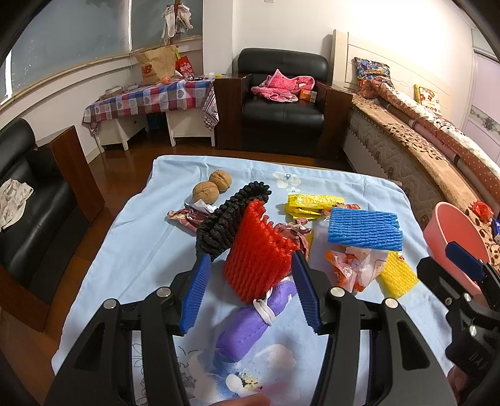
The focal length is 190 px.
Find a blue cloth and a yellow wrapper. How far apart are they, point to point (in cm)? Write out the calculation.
Blue cloth: pixel (363, 229), depth ~ 18.2 cm
Yellow wrapper: pixel (308, 206), depth ~ 26.2 cm
Gap in the image plane ~ 4.8 cm
Depth gap = 26.2 - 18.2 = 8.0 cm
Total distance = sqrt(gap in the image plane**2 + depth gap**2) = sqrt(4.8**2 + 8.0**2) = 9.3 cm
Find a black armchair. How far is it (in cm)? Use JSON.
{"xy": [252, 123], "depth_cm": 118.6}
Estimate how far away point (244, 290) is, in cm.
17.1
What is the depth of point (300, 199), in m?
0.267
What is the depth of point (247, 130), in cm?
124.2
